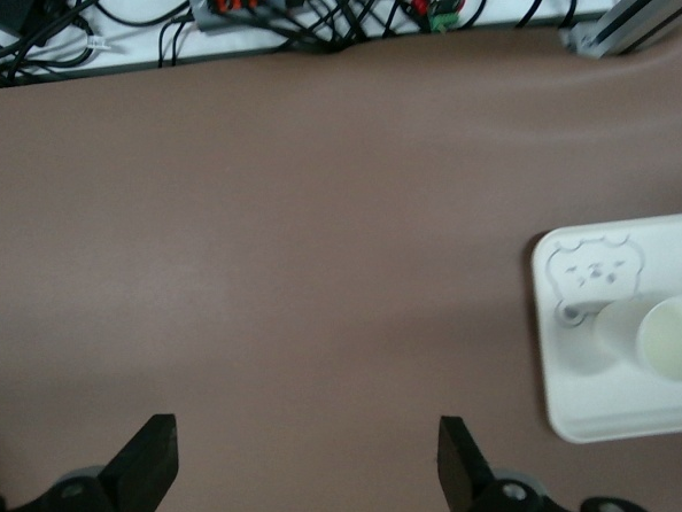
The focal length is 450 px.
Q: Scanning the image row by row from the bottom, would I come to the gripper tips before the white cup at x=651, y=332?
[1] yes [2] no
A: [1]
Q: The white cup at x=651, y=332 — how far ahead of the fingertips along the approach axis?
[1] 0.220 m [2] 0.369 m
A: [1]
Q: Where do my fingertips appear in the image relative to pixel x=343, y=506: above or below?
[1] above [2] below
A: [1]
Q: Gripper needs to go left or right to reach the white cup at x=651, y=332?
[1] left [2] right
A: [2]
